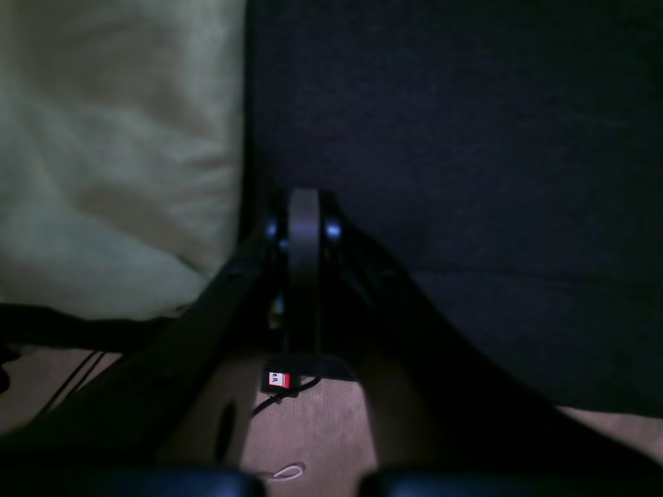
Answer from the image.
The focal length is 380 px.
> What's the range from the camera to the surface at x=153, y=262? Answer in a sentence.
The z-distance from the camera to the surface at x=153, y=262 is 13.5 cm.
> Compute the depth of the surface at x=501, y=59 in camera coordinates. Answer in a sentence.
Relative to the camera, the surface at x=501, y=59 sits at a depth of 14.1 cm.
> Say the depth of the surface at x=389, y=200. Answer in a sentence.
The surface at x=389, y=200 lies at roughly 15.3 cm from the camera.
